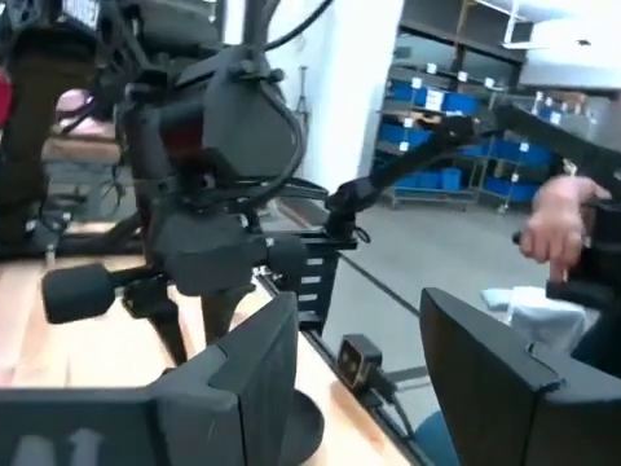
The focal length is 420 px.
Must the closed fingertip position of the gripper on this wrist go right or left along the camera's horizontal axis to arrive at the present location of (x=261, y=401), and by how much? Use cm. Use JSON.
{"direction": "left", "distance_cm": 2.2}

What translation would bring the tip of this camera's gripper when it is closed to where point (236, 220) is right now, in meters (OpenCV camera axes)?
(-0.065, -0.029, 0.186)

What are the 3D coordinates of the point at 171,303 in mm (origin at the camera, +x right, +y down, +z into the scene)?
(-101, 51, 307)

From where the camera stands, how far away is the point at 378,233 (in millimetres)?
4487

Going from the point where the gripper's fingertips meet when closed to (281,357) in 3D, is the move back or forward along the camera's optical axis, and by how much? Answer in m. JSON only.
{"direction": "back", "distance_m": 0.029}

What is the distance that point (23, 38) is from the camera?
442mm

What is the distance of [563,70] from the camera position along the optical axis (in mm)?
5382

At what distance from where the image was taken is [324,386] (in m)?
0.472

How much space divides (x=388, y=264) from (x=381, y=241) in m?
0.674

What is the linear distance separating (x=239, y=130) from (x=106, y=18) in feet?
0.491

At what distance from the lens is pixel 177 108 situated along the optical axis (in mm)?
270

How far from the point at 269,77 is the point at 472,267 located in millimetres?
3918

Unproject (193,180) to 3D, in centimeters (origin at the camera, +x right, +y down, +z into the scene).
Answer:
(-8.3, -3.7, 30.1)

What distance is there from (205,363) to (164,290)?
255 millimetres

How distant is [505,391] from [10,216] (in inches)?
30.21

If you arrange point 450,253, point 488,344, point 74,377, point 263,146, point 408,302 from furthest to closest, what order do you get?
1. point 450,253
2. point 408,302
3. point 74,377
4. point 263,146
5. point 488,344

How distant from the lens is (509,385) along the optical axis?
64 millimetres

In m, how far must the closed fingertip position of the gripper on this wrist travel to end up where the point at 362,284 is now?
3.091

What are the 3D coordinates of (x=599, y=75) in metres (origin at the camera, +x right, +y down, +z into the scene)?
(3.654, -1.987, 5.135)

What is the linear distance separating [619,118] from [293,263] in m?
6.178

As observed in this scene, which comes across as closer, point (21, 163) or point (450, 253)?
point (21, 163)

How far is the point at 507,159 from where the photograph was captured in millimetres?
6086

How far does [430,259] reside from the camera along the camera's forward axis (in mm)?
3916

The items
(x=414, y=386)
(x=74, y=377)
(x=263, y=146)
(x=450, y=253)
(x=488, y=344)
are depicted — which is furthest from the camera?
(x=450, y=253)

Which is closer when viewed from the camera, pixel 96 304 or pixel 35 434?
pixel 35 434

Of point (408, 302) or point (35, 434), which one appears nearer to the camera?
point (35, 434)

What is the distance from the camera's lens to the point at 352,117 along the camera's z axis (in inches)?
192.33
